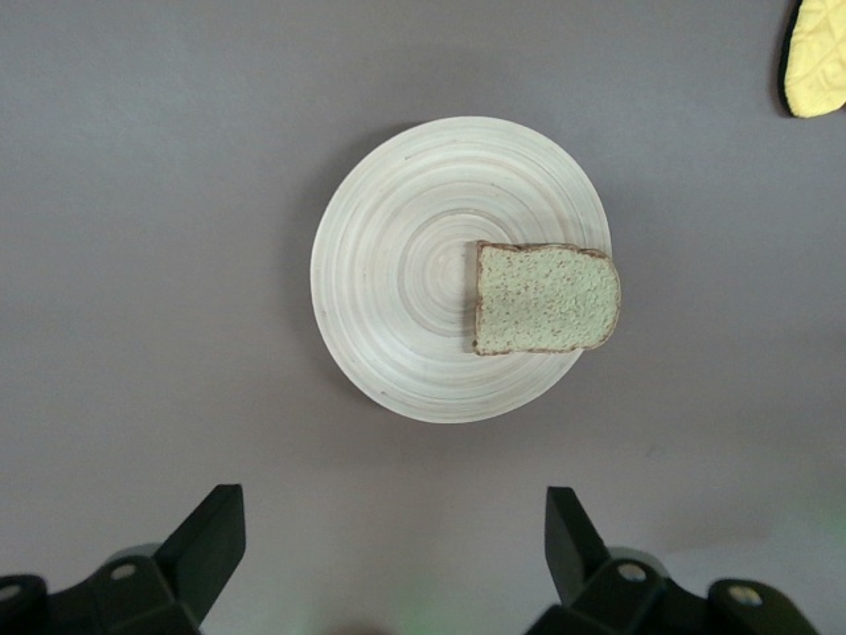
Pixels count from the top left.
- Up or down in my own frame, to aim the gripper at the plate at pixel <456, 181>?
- Move up.
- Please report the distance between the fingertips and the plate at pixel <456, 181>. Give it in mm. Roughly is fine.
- Looks like 380 mm.
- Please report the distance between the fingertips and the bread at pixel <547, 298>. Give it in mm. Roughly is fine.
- Looks like 385 mm.
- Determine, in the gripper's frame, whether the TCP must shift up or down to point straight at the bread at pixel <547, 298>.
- The gripper should go up.
